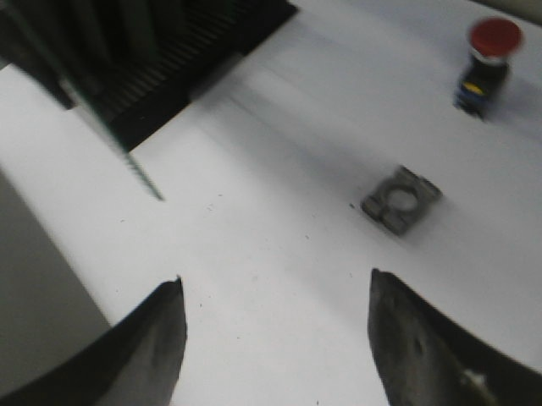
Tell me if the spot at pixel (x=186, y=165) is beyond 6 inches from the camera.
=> yes
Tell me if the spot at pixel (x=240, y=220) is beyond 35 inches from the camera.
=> no
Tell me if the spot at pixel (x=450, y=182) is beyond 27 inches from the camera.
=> no
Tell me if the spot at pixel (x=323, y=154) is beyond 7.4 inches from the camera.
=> yes
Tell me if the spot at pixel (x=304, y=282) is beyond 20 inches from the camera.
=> no
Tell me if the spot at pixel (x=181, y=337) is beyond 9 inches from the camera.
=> no
